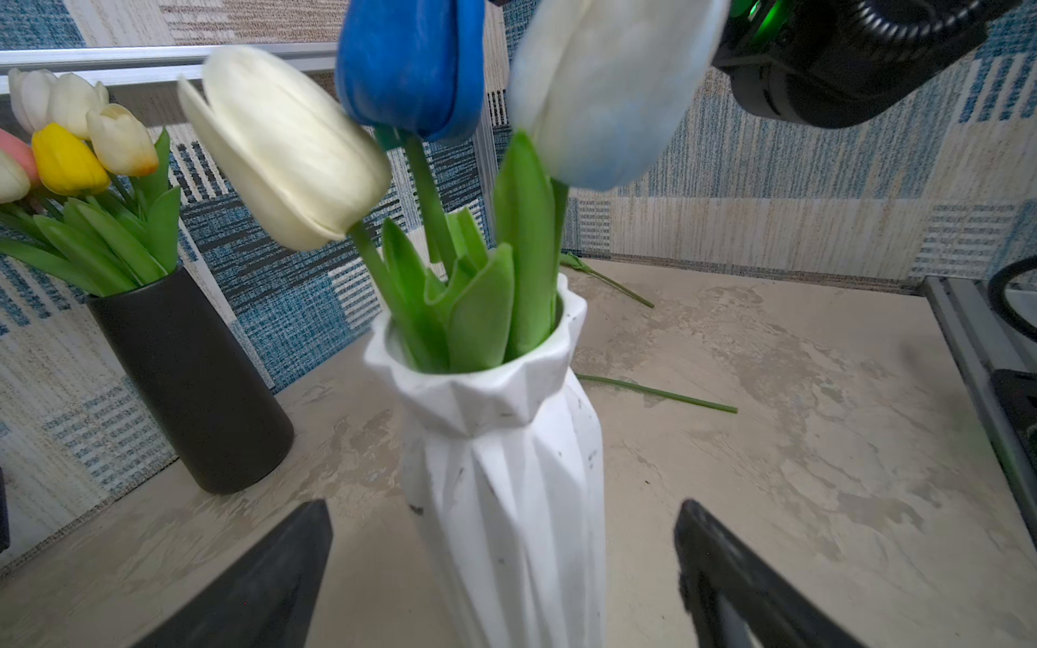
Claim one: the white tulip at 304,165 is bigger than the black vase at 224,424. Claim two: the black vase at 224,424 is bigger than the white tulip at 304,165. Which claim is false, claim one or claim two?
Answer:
claim one
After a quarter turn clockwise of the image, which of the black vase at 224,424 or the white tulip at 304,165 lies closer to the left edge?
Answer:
the black vase
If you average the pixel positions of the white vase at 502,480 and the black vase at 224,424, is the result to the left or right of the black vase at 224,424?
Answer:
right
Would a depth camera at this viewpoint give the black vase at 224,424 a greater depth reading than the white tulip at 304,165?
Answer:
yes
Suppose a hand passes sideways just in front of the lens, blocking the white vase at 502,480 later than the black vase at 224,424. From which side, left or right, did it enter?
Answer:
left
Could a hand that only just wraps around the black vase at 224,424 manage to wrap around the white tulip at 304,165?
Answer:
yes
